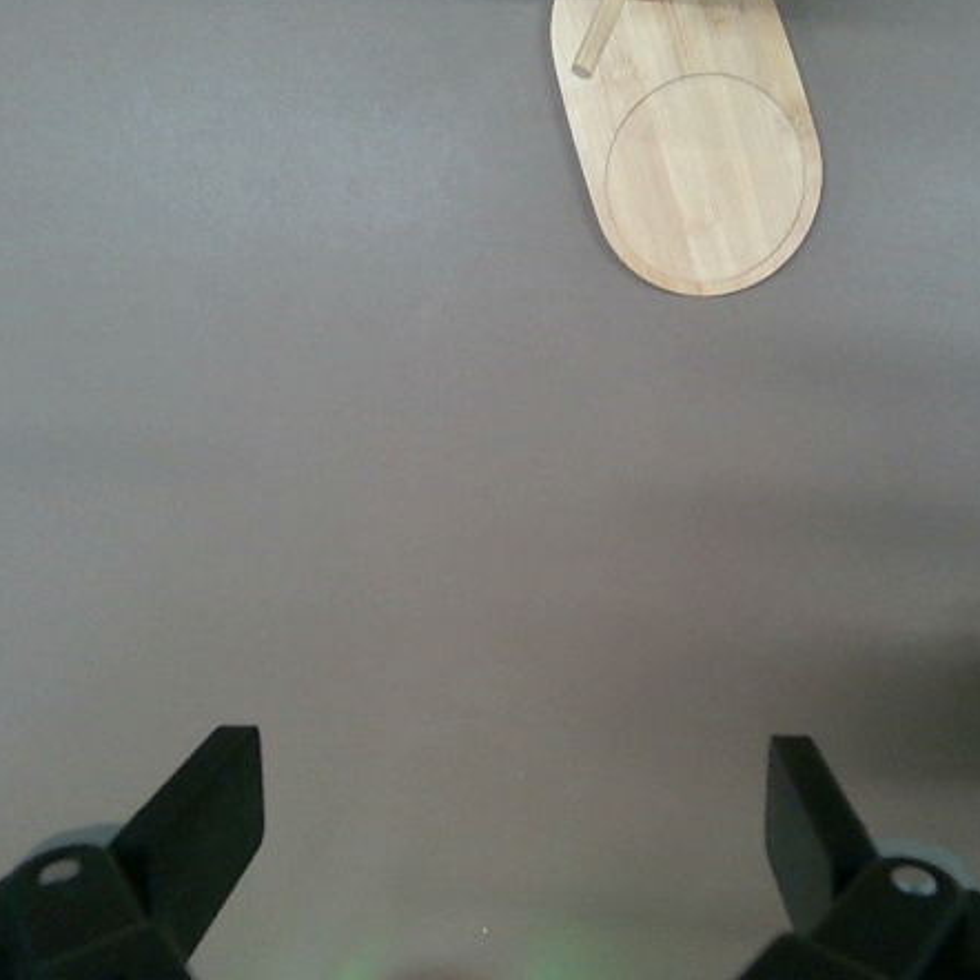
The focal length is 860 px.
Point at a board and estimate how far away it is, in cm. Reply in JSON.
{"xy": [692, 125], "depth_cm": 50.5}
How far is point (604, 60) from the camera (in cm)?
49.7
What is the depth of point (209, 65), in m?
0.510
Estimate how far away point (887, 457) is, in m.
0.558
